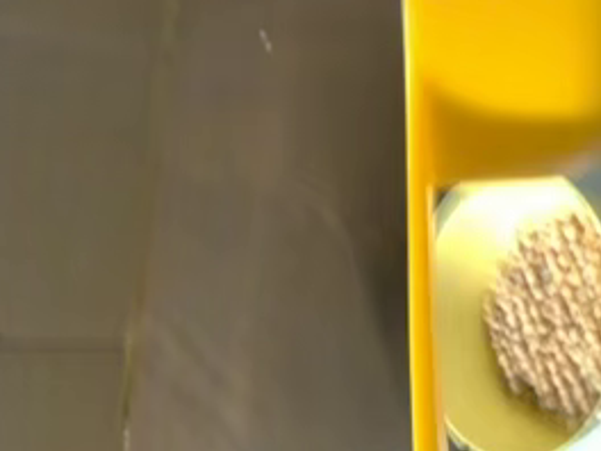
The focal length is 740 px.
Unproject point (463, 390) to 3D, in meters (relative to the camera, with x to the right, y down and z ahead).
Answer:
(0.072, 0.073, 0.317)

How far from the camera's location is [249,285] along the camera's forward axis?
722 mm

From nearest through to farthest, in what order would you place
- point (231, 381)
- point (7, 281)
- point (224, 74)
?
point (231, 381), point (224, 74), point (7, 281)

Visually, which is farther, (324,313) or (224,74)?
(224,74)

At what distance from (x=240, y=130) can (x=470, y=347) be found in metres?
0.482

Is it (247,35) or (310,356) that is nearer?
(310,356)

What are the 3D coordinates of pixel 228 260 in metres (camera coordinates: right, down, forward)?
(-0.069, 0.037, 0.768)

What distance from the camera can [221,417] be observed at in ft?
2.490

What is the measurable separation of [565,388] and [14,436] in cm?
89.0

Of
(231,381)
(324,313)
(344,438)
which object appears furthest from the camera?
(231,381)

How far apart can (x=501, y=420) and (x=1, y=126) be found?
0.798 metres

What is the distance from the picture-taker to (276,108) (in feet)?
2.271

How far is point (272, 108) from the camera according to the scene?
0.702 m

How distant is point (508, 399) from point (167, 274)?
0.684m

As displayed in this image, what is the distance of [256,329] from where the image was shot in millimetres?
699

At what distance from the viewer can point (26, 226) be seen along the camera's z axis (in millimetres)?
975

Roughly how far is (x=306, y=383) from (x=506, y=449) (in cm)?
32.7

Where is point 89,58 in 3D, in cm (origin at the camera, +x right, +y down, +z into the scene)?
(-25.3, -20.4, 97.1)

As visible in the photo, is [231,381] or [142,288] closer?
[231,381]

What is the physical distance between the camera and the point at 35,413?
102.2 centimetres

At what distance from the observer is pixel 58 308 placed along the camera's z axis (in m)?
1.008

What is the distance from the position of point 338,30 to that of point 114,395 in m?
0.667

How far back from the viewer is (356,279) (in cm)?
54.6
